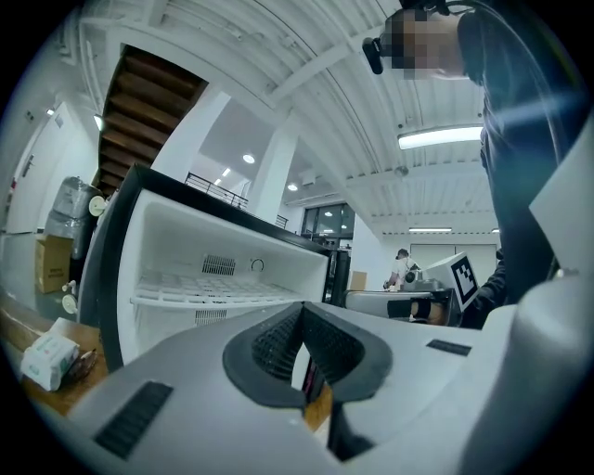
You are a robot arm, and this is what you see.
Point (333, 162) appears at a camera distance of 2.14 metres.
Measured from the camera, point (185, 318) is 0.26 metres away.
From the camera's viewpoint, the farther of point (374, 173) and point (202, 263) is point (374, 173).
